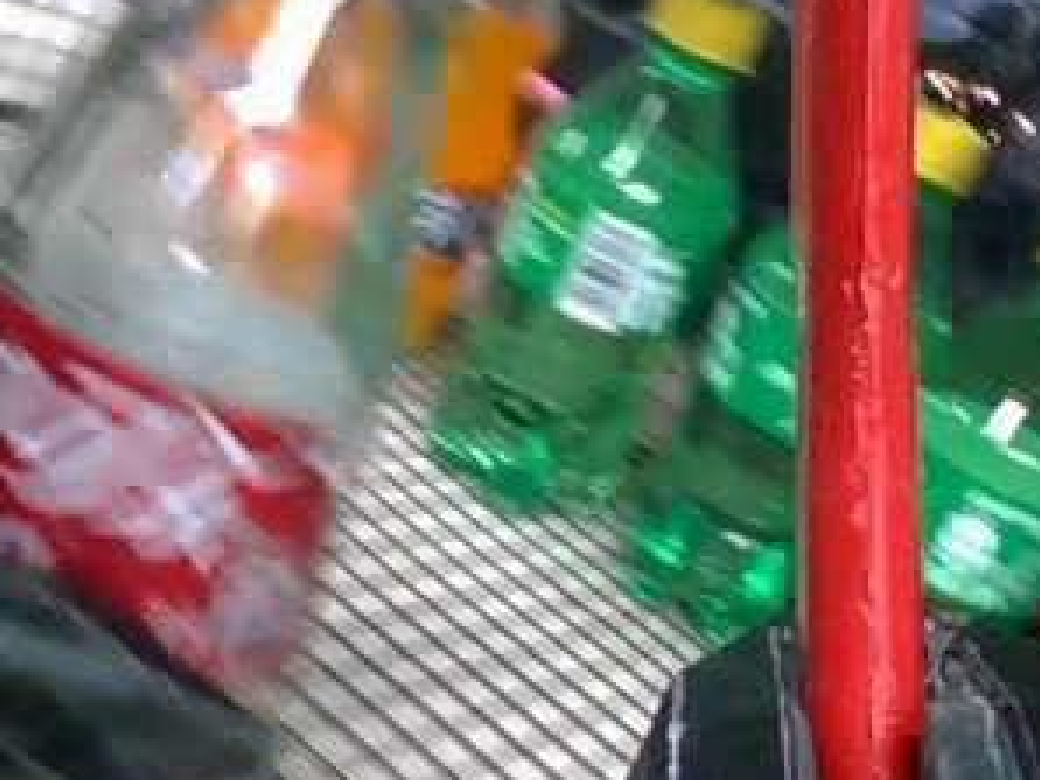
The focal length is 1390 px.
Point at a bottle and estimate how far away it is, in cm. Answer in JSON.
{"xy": [625, 208], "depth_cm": 37.3}
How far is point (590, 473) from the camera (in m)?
0.413
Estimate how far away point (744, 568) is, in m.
0.397
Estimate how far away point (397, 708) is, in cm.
30.3
